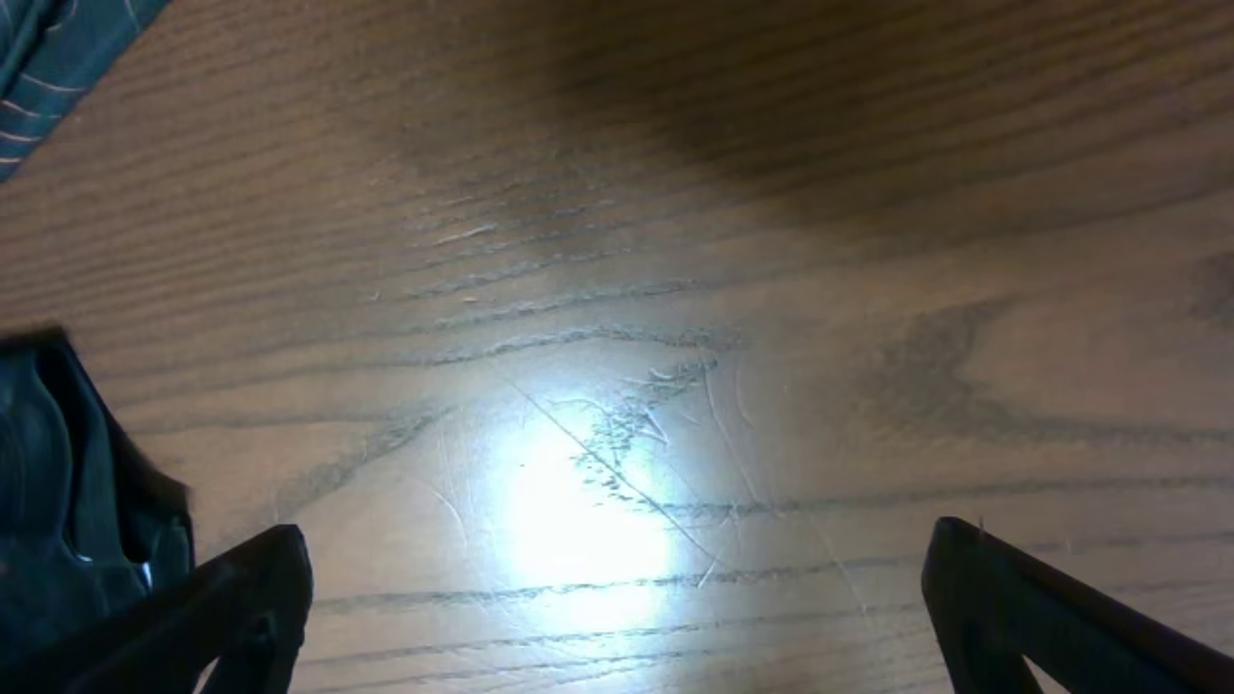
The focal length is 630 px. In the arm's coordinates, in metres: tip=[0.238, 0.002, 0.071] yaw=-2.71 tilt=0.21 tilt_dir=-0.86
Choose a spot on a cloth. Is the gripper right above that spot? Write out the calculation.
Cloth: pixel (66, 37)
Where the gripper would land: (630, 400)
Gap right in the picture ~ -0.149 m
Gap up in the picture ~ 0.097 m
Picture right, in the arm's axes = (cos(yaw), sin(yaw)) = (cos(-2.71), sin(-2.71)) = (-0.908, -0.418)
Picture up, in the arm's axes = (-sin(yaw), cos(yaw)) = (0.418, -0.908)
Move = gap right * picture right + gap up * picture up = -0.149 * (-0.908, -0.418) + 0.097 * (0.418, -0.908) = (0.176, -0.026) m
New position = tip + move = (0.238, 0.002) + (0.176, -0.026) = (0.414, -0.024) m
Length of the move = sqrt(0.176**2 + (-0.026)**2) = 0.178 m
Lined up (within 0.02 m)? 0.178 >= 0.02, so no
